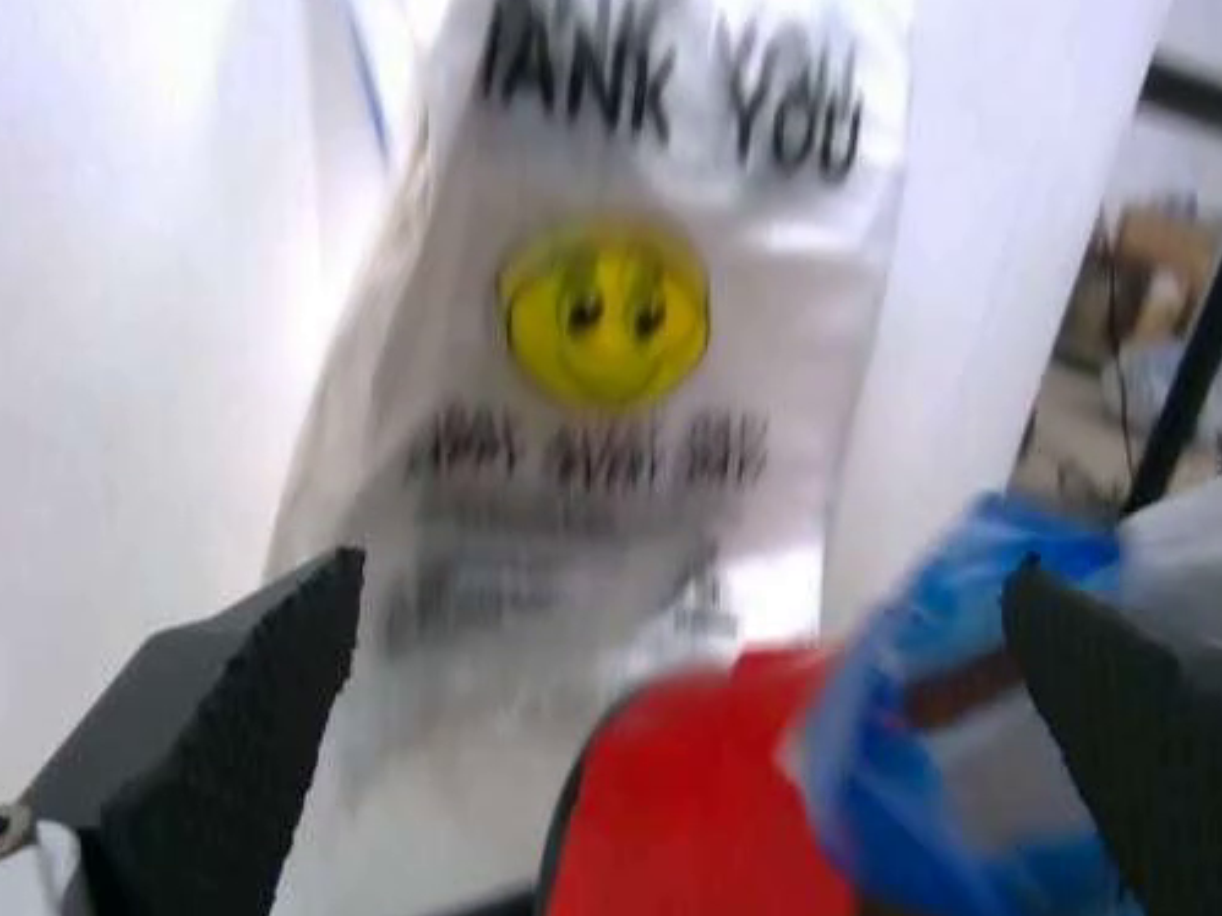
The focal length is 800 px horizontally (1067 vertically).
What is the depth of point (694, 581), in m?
0.47
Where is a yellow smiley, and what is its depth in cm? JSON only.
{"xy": [601, 300], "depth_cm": 37.9}
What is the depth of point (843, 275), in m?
0.43
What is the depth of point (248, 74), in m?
0.31
